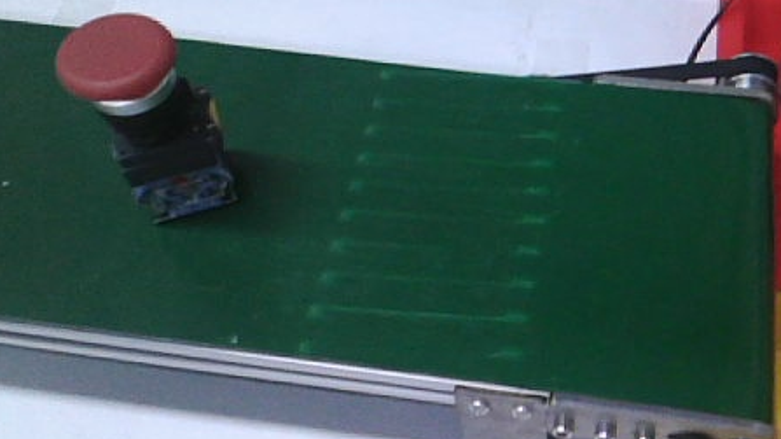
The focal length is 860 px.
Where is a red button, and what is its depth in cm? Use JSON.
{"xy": [116, 58], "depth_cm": 28.8}
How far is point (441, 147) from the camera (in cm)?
35.8
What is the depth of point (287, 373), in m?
0.311
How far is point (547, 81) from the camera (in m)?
0.376
